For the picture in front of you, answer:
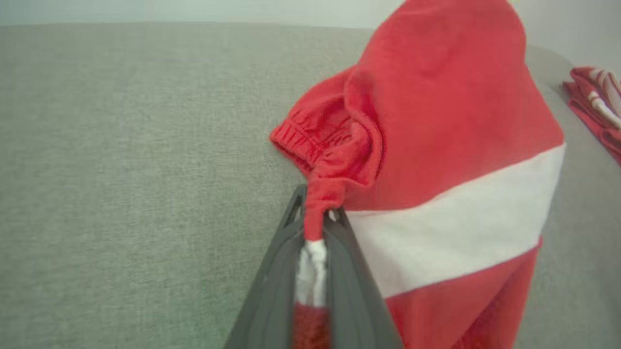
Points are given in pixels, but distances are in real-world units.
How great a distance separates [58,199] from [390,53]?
200 mm

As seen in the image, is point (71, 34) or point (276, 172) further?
point (71, 34)

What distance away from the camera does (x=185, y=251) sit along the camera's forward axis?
12.3 cm

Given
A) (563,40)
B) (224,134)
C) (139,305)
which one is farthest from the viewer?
(563,40)

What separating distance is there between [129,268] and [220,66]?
6.84 inches

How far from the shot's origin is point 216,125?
0.549 feet

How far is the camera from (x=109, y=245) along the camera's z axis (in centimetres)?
11.9

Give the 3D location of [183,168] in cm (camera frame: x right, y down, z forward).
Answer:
(-8.0, -1.0, 14.6)

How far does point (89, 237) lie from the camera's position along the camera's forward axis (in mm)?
119

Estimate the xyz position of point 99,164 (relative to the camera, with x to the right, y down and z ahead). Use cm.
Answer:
(-12.9, -1.3, 13.9)

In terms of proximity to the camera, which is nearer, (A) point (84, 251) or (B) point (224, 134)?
(A) point (84, 251)

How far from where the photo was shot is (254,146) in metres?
0.16

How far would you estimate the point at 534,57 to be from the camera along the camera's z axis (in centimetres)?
35.1

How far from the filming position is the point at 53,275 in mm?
109

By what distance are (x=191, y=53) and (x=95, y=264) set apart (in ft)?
0.62

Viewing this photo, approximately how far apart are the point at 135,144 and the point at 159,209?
53mm

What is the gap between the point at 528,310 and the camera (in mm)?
141

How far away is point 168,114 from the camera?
0.17m

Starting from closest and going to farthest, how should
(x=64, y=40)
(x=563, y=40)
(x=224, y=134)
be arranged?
(x=224, y=134) → (x=64, y=40) → (x=563, y=40)

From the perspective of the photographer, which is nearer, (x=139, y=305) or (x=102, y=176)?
(x=139, y=305)

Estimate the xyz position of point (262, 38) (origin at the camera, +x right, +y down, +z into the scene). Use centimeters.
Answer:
(-5.2, -15.7, 24.7)

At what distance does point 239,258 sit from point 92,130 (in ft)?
0.44

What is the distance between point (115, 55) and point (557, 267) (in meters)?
0.39
